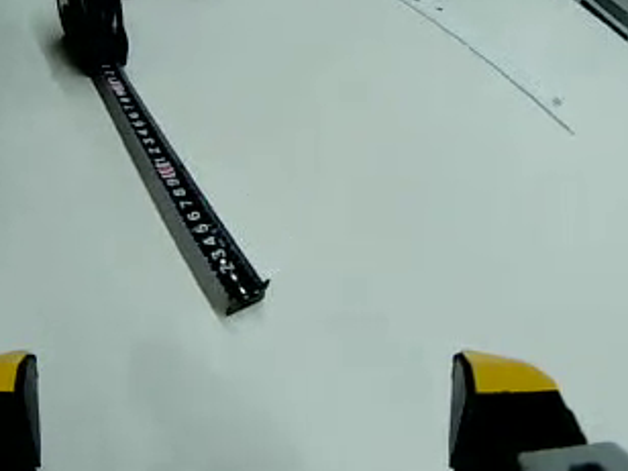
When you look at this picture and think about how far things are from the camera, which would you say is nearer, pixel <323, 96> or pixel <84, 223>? pixel <84, 223>
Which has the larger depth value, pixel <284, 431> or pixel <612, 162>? pixel <612, 162>
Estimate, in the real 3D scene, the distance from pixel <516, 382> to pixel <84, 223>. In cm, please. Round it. 24 cm
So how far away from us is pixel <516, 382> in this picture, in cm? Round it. 10 cm
